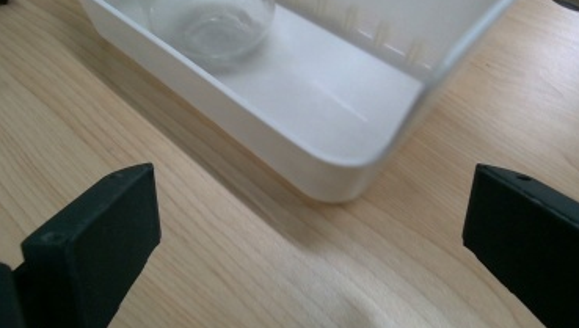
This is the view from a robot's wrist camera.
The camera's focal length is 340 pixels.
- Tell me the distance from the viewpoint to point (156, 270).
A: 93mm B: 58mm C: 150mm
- C
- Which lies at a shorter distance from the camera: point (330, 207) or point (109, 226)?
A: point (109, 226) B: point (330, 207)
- A
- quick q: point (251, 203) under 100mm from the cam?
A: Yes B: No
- B
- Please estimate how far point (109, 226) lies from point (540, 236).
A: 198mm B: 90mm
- B
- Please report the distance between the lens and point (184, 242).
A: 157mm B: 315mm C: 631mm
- A
